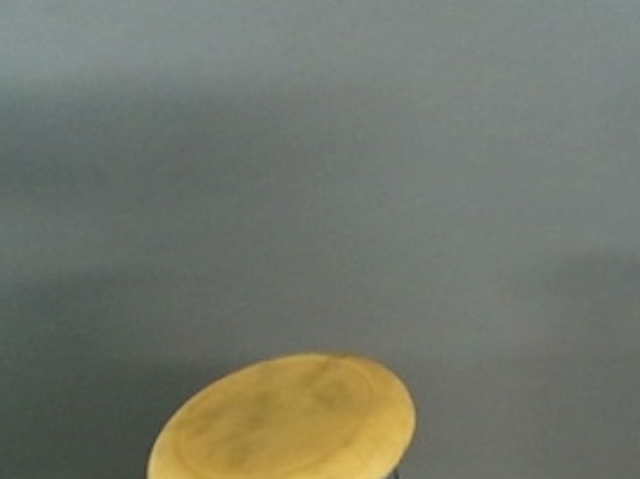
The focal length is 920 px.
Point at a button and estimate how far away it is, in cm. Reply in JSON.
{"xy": [286, 451], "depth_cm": 12.8}
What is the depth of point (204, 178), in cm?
26.3
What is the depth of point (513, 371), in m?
0.274
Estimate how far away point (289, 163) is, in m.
0.262
